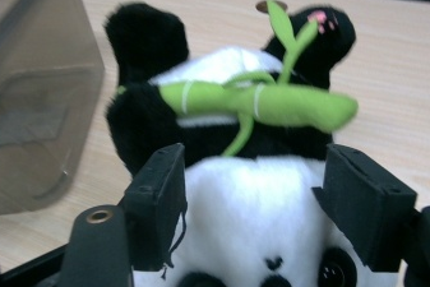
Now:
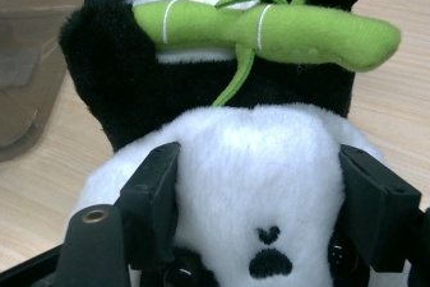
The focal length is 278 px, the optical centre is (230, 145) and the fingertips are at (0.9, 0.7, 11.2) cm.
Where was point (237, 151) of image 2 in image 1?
[250, 195]
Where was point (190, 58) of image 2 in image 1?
[204, 123]
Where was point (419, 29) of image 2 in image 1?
[394, 80]
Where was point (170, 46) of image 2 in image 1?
[188, 115]
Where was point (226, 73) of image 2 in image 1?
[232, 133]
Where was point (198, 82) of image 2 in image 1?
[211, 139]
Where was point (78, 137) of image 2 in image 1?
[103, 184]
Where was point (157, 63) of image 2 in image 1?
[178, 128]
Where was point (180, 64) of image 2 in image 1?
[196, 128]
